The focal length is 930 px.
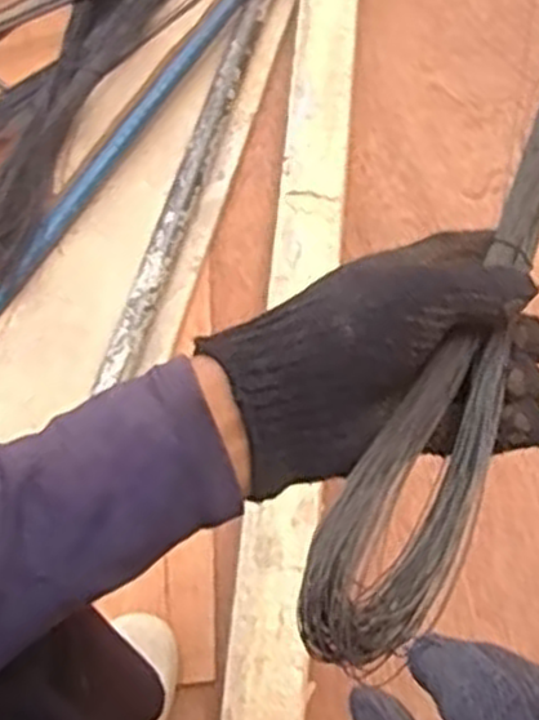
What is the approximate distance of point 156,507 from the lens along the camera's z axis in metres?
0.340

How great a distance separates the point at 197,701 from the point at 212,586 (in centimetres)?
9.1

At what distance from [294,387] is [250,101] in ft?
2.380

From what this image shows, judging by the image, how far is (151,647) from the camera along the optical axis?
30.54 inches

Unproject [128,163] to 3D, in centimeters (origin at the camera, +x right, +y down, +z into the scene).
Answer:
(-14.5, -20.3, 96.6)

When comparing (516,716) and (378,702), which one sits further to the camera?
(378,702)

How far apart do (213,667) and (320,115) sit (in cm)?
54.1

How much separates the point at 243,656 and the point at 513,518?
0.847ft

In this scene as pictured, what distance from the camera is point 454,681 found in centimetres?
30.7

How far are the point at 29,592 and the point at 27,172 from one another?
2.160ft

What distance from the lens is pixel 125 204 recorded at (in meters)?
0.963

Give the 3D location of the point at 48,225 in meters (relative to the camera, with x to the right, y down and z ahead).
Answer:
(-0.214, -0.132, 0.921)

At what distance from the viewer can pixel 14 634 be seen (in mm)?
342

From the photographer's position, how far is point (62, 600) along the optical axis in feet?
1.130

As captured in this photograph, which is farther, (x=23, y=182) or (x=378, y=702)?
(x=23, y=182)

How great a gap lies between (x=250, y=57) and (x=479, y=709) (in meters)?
0.854

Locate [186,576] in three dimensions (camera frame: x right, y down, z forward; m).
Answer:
(-0.070, 0.184, 0.813)

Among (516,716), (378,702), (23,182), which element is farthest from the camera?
(23,182)

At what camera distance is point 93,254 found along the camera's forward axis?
0.951 metres

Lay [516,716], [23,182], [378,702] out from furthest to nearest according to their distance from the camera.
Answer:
[23,182], [378,702], [516,716]

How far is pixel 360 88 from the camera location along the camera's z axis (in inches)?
40.13

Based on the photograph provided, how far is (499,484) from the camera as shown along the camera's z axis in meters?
0.806
